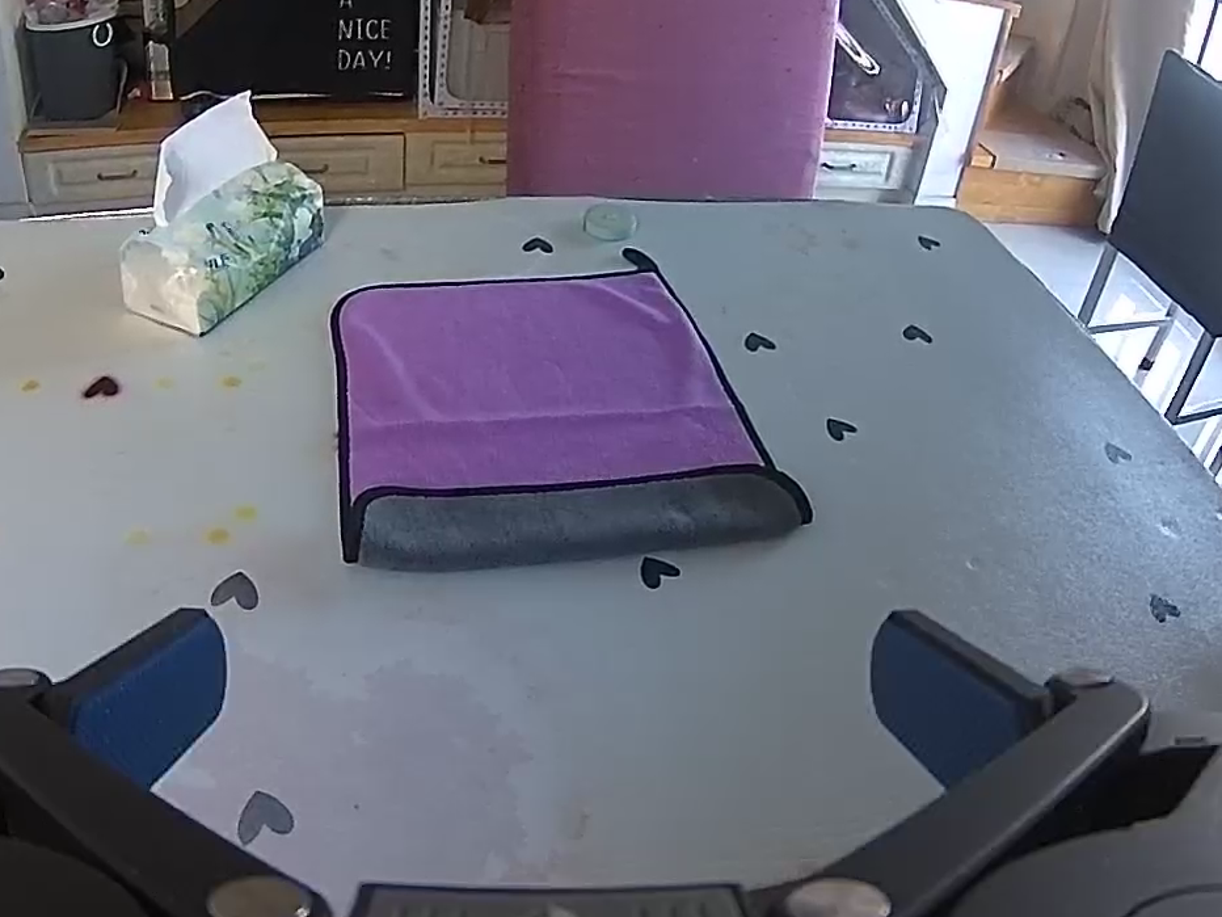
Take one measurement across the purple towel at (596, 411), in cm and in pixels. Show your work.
Physical size ≈ 29.2 cm
Endpoints: (337, 437), (737, 398)
Apparent size = sqrt((737 - 337)^2 + (437 - 398)^2) = 402 px
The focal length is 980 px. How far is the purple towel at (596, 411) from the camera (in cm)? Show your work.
Depth = focal length * physical size / apparent size = 980 * 29.2 / 402 = 71.2 cm
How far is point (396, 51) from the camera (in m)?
2.22
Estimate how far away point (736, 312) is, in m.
0.82
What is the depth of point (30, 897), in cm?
5.7
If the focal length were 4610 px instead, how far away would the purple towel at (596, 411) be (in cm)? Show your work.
Depth = focal length * physical size / apparent size = 4610 * 29.2 / 402 = 334.9 cm
